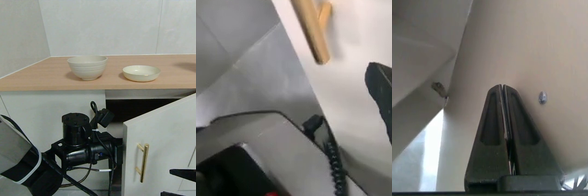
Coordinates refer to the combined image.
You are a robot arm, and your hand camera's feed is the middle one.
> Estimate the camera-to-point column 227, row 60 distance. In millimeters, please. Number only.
934
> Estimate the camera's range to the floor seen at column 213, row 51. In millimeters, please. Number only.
873
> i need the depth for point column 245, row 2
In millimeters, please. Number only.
838
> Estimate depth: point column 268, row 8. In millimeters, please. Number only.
915
